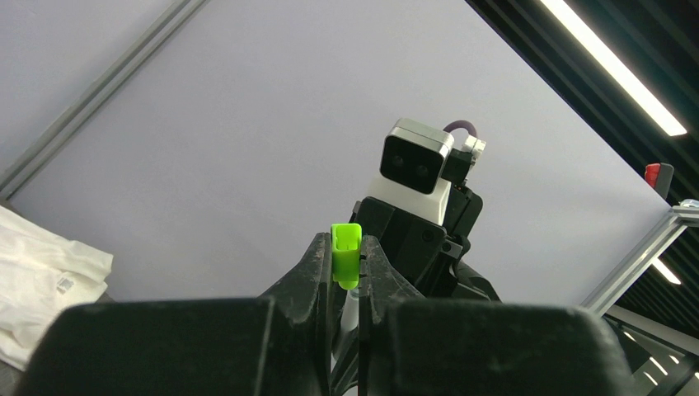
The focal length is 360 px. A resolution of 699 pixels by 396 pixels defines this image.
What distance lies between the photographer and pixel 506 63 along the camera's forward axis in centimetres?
74.3

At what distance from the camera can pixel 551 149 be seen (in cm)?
75.1

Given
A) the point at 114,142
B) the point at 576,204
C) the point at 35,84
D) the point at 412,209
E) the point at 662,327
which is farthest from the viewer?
the point at 662,327

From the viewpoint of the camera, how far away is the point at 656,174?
708 mm

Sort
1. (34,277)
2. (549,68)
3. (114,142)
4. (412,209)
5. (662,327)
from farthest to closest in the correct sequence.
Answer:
1. (662,327)
2. (549,68)
3. (114,142)
4. (34,277)
5. (412,209)

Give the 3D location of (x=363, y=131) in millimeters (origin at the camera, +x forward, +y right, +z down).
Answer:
(730, 30, -141)

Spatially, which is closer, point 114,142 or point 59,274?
point 59,274

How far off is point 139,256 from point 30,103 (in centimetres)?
32.3

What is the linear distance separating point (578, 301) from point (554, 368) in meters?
0.897

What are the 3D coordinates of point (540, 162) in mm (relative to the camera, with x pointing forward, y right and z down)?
(750, 405, -81)

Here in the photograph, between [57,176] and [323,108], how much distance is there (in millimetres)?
547

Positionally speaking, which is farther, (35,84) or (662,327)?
(662,327)

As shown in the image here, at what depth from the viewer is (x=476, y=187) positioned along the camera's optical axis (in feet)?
2.444

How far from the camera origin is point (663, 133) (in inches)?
54.87

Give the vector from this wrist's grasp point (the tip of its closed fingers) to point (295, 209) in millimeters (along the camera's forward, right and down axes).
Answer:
(576, -107, 2)

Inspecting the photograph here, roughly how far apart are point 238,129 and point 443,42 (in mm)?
457

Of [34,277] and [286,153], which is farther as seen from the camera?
[286,153]

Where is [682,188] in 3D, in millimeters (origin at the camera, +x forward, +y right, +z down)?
(1532, 1447, -51)

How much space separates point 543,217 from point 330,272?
776 millimetres

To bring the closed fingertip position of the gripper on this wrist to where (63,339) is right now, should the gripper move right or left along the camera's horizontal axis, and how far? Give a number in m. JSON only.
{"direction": "left", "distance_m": 0.024}

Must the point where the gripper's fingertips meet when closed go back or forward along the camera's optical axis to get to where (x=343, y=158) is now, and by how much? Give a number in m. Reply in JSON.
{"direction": "forward", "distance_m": 0.580}

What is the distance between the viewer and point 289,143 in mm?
723

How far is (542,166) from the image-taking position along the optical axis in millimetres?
751

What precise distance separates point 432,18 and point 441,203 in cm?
62.7

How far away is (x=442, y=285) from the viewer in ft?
1.029

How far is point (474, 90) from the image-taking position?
0.741m

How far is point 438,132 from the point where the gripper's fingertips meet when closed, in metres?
0.124
